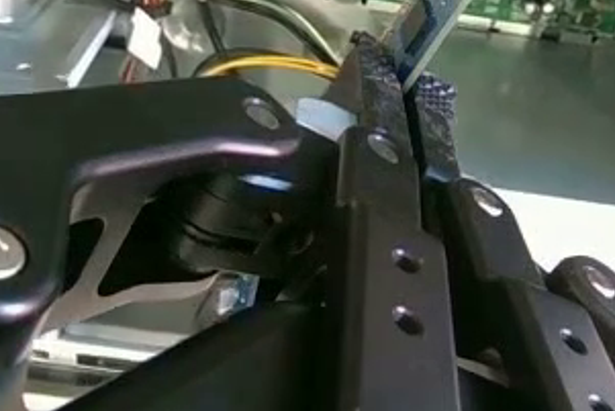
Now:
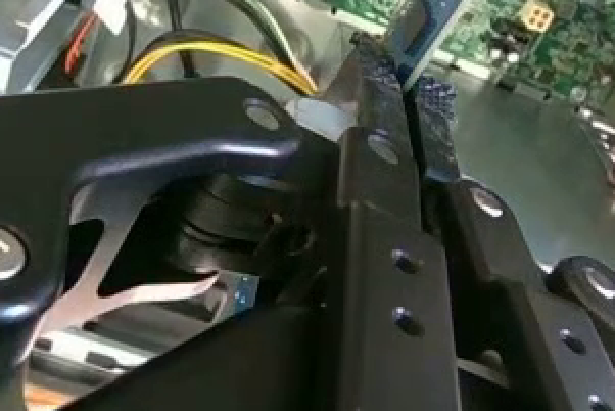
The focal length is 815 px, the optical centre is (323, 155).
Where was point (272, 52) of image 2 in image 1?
[314, 54]
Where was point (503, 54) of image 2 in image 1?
[538, 6]
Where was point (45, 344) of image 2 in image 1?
hidden
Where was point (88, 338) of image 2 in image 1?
hidden
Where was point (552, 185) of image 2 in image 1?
[608, 124]
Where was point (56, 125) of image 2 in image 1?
on the gripper
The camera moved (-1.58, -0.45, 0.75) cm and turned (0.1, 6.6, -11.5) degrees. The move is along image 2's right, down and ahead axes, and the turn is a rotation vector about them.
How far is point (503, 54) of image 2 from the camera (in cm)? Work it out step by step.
Match in image 1: (538, 6)
Lens distortion: small
Without the rotation = (538, 6) rotated by (-0.1, -6.6, 11.5) degrees = (465, 47)
Parallax in x = 465 - 503 = -38 px
Pixels from centre = 465 - 323 = 142 px
Depth = (focal length * move right - pixels from centre * move ahead) / parallax = (815 * (-1.58) - 142 * 0.75) / (-38) = (-1287.7 - 106.5) / (-38) = -1394.2 / (-38) = 36.7 cm
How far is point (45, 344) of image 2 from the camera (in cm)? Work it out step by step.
Match in image 1: hidden, so can't triangulate
Estimated depth ~ 26.6 cm
